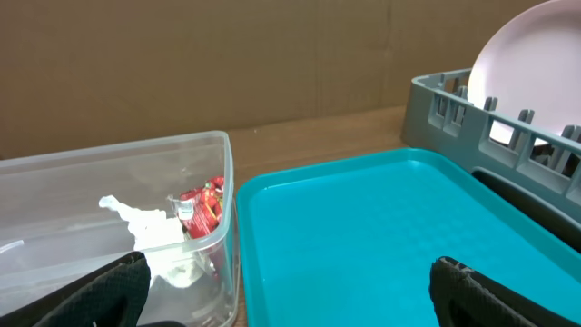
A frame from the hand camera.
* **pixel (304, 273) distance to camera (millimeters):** 286
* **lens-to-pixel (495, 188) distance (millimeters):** 353
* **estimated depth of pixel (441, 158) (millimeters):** 415
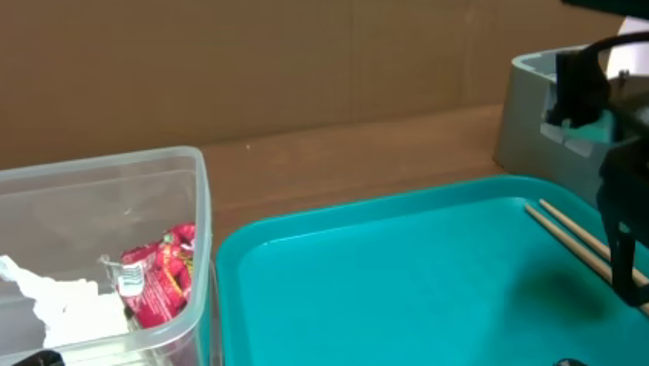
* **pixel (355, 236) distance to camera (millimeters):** 411
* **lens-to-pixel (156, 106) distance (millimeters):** 579
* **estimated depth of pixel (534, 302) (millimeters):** 333
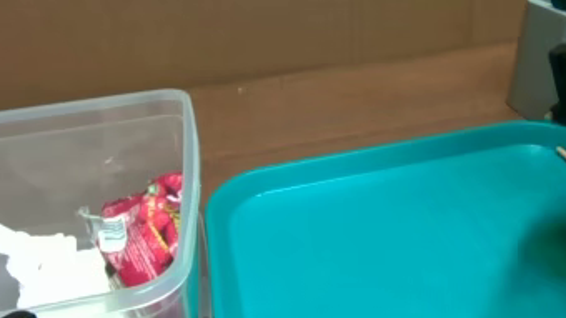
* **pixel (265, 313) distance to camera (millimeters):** 313
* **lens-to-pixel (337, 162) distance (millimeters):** 421
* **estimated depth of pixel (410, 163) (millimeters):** 428
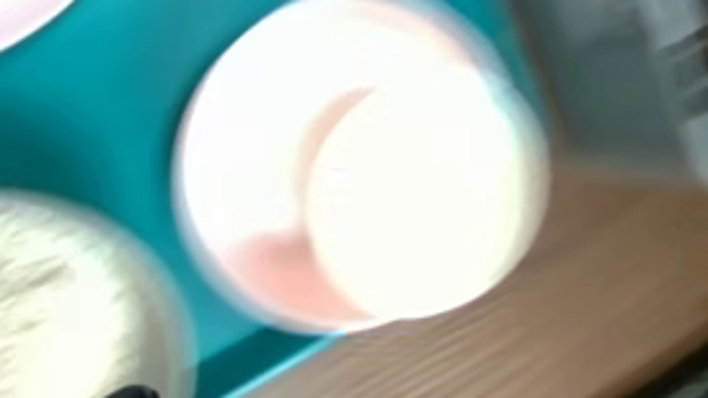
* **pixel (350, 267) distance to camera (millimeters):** 309
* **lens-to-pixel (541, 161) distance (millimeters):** 374
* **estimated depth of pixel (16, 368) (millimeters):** 305
